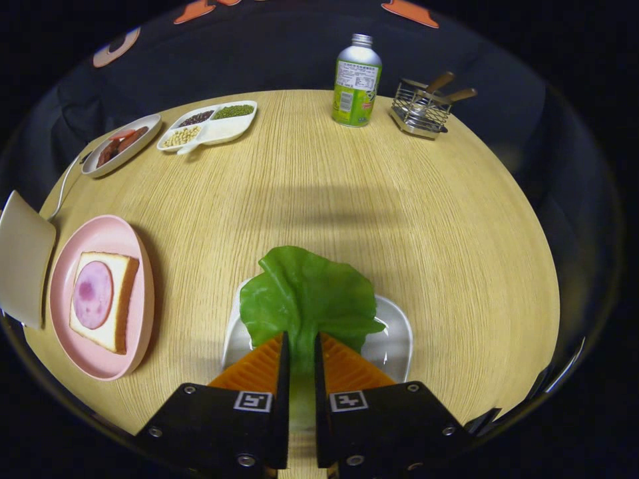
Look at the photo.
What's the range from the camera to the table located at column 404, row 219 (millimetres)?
216 millimetres
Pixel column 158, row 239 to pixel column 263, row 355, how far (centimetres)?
18.1 centimetres
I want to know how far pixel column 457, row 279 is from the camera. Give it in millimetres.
185 millimetres
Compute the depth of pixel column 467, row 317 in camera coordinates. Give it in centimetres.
16.5 centimetres
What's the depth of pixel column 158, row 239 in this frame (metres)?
0.188 metres
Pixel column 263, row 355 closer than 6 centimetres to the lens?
nope
